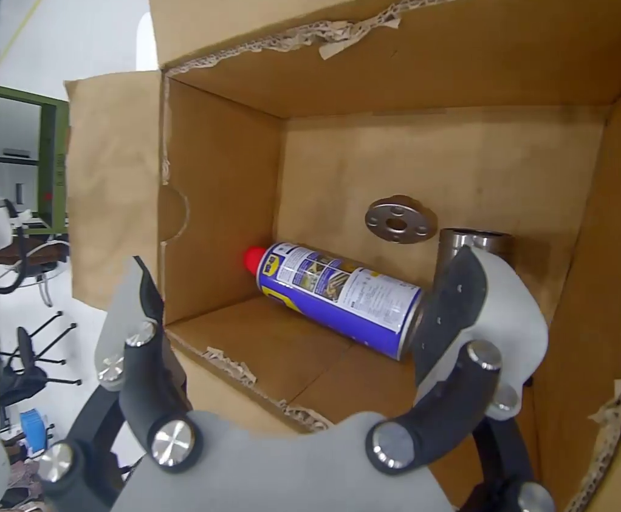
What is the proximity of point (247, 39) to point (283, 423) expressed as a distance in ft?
0.786

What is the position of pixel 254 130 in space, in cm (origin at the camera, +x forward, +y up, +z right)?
(31.1, 13.8, -6.3)

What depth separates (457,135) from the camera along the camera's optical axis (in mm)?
244

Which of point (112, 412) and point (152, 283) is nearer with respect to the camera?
point (112, 412)

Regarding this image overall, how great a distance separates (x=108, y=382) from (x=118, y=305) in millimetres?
27

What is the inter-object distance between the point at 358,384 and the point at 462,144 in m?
0.216

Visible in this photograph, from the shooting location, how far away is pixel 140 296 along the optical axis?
0.094 metres

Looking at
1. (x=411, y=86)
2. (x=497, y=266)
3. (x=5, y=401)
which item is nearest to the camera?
(x=497, y=266)

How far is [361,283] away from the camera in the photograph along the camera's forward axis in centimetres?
25.5

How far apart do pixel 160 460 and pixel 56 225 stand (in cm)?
178.3

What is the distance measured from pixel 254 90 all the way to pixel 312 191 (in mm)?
125

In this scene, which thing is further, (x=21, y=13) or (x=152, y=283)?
(x=21, y=13)

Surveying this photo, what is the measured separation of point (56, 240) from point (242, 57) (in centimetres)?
296.2

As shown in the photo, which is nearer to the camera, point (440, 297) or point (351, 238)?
point (440, 297)

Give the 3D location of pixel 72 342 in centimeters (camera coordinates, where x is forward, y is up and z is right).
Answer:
(246.9, -79.6, -216.3)

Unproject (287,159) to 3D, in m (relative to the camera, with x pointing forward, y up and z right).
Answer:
(0.345, 0.115, -0.031)

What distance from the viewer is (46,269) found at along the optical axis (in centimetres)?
243.3

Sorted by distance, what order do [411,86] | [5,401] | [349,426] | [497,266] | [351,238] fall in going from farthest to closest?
[5,401] > [351,238] > [411,86] > [497,266] > [349,426]

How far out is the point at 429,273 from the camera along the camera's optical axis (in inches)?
10.83

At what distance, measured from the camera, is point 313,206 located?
0.335 m

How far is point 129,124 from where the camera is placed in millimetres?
238

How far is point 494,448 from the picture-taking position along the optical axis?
7.6cm

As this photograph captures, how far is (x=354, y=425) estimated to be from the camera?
0.207 feet
